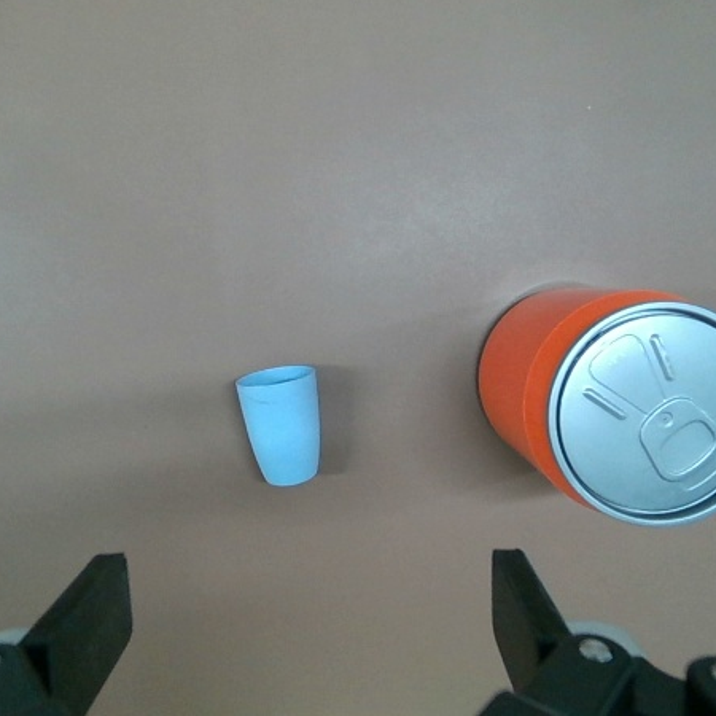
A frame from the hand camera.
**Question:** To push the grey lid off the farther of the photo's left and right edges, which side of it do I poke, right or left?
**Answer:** right

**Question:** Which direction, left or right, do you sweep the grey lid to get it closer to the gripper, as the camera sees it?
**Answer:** left

